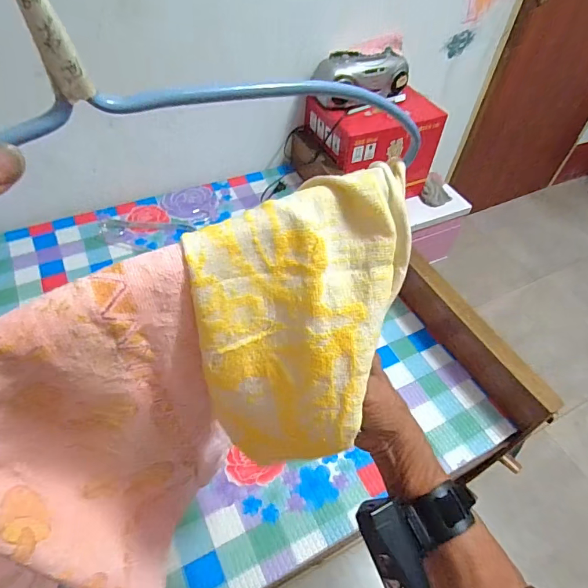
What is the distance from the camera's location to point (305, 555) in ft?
2.202

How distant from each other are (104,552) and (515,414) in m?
0.729

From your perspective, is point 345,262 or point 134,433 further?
point 134,433

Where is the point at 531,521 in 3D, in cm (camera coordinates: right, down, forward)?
(68.3, 65.3, 117.7)

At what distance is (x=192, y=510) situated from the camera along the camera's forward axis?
71.0 centimetres

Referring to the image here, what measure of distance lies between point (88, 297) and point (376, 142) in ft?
3.371

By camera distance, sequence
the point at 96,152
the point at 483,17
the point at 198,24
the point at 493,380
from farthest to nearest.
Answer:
the point at 483,17
the point at 96,152
the point at 198,24
the point at 493,380

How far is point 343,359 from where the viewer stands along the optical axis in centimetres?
30.9

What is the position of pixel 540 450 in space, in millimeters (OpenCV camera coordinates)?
(763, 486, 1273)

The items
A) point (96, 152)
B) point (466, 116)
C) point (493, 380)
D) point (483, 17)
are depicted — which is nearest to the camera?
point (493, 380)

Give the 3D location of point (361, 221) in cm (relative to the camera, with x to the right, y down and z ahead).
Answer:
(4.9, -5.3, 30.8)

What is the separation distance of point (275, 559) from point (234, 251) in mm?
593

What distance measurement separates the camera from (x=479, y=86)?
4.770 feet

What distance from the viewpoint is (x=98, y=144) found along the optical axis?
1116 mm

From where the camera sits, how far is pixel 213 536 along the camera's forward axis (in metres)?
0.684

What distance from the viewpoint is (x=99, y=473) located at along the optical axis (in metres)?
0.414

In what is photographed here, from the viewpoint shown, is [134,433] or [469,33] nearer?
[134,433]

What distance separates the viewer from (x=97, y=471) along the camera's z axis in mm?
411

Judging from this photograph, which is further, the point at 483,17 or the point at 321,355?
the point at 483,17

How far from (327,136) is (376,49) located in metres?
0.272

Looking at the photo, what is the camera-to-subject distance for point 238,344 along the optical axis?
0.316 metres

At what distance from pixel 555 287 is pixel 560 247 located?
0.227 m

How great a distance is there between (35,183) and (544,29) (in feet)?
5.804
